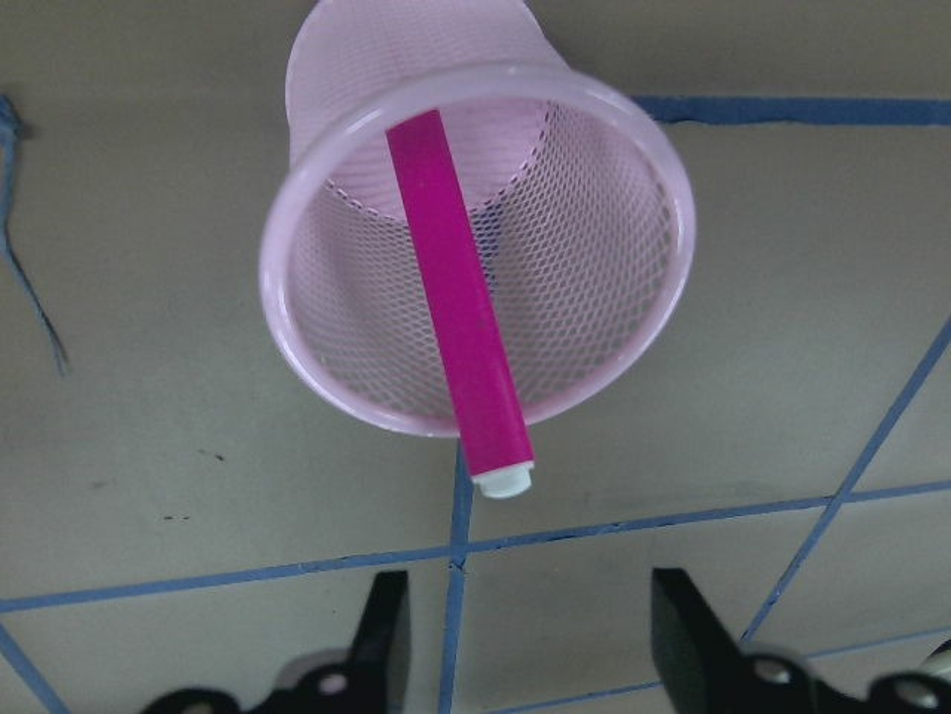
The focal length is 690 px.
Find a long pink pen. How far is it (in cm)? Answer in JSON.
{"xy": [456, 320], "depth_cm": 15.2}
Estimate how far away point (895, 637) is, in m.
0.614
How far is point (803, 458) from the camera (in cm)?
39.1
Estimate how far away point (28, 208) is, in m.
0.213
